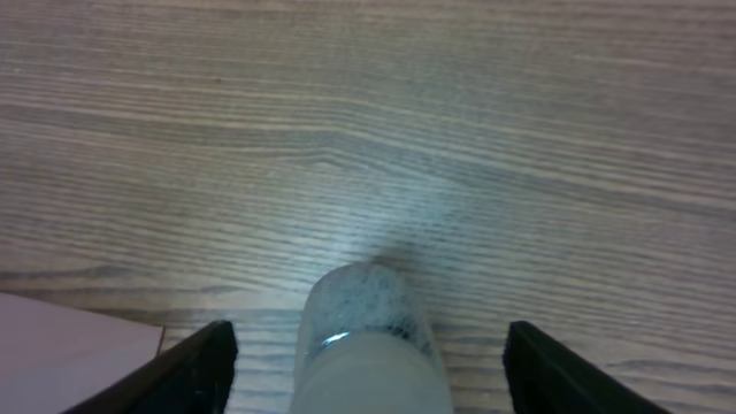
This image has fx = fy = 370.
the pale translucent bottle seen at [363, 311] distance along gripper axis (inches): 1
